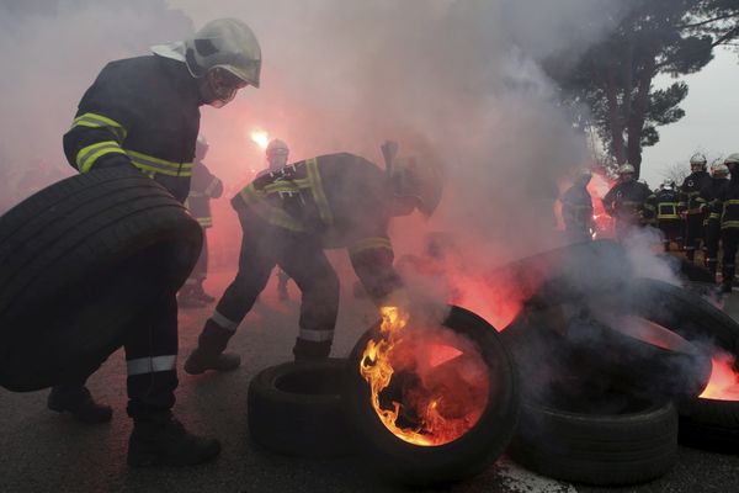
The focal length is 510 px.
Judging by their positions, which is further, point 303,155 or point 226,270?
point 226,270

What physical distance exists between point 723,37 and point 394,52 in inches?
398

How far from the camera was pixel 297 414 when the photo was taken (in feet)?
7.82

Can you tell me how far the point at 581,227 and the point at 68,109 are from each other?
27.8 ft

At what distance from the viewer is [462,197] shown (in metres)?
4.21

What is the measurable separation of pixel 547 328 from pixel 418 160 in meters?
1.28

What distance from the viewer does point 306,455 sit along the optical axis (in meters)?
2.39

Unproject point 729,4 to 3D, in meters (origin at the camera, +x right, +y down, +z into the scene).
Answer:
(6.05, -4.06, 8.62)

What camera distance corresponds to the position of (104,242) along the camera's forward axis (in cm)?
193

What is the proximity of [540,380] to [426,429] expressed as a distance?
2.39 ft

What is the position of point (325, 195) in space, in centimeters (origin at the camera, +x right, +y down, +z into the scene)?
(-27, -32, 322)

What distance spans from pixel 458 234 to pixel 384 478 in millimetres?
2547

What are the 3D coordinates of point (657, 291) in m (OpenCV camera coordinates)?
(1.67, 0.26, 2.98)

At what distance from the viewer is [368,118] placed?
4184 mm

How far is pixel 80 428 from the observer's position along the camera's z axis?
2.73 meters

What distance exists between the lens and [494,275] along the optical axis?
3.35 meters

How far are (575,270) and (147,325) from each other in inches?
95.2

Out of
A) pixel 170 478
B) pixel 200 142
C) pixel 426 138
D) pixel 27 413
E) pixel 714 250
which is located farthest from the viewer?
pixel 714 250

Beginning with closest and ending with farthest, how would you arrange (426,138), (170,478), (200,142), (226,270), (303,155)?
(170,478) → (426,138) → (303,155) → (200,142) → (226,270)

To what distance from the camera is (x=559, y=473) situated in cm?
224

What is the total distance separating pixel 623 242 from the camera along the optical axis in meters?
4.59

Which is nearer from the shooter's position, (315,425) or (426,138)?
(315,425)

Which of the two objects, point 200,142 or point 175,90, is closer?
point 175,90
